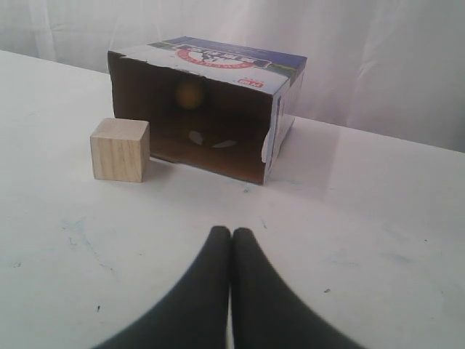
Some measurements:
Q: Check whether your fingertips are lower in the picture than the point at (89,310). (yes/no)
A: no
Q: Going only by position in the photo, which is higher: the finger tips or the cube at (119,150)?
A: the cube at (119,150)
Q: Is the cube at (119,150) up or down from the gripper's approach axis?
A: down
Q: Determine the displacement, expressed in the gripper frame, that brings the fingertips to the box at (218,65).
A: left by 13mm, then up by 20mm, then forward by 405mm
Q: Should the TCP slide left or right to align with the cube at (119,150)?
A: left
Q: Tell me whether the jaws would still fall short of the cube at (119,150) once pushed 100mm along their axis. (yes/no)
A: yes
